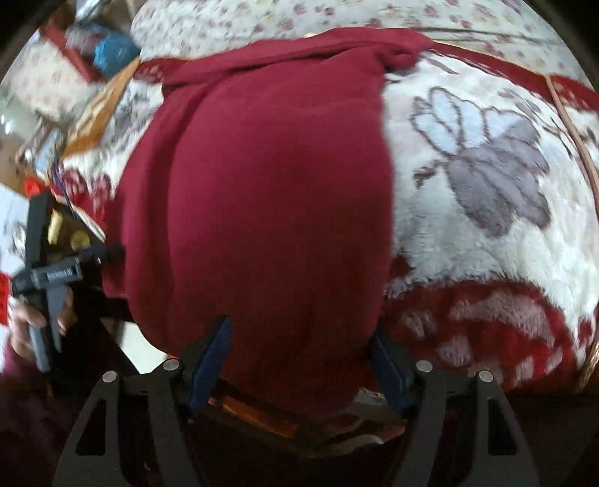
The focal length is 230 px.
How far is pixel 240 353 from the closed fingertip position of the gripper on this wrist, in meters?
0.042

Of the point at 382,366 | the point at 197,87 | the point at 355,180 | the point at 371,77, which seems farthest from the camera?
the point at 197,87

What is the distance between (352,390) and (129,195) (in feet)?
0.965

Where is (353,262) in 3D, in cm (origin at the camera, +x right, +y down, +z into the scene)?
(2.8, 0.2, 11.1)

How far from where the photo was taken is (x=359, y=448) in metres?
0.261

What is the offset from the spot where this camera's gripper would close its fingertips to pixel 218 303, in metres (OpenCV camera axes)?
(-0.051, -0.008, 0.011)

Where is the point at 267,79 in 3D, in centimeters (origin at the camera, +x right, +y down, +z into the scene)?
(-2.9, -18.1, 18.0)

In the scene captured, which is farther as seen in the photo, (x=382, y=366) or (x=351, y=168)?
(x=351, y=168)

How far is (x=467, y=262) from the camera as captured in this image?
97 mm

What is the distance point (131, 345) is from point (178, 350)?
848mm

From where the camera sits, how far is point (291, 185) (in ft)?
0.414

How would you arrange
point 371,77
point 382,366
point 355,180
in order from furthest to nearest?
point 371,77 → point 355,180 → point 382,366

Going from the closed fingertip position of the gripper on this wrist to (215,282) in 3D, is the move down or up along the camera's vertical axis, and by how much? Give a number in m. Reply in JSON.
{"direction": "up", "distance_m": 0.021}

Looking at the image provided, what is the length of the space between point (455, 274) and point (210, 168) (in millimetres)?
172

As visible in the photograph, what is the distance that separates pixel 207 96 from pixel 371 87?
18.4 cm

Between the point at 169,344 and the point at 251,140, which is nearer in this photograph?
the point at 251,140

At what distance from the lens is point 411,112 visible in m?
0.128

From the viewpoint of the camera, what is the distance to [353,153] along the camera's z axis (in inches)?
4.48

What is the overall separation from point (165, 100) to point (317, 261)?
38.1cm

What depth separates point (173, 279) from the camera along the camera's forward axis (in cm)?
16.1

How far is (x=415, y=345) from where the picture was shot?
0.345ft

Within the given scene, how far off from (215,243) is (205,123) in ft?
0.402

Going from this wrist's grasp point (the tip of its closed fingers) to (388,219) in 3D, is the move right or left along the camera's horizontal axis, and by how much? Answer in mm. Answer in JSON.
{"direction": "right", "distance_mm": 45}

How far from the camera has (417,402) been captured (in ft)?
0.184

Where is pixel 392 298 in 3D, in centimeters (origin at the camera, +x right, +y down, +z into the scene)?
(5.1, 2.1, 11.3)

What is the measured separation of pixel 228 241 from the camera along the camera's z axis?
0.139 metres

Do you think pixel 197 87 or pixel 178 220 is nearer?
pixel 178 220
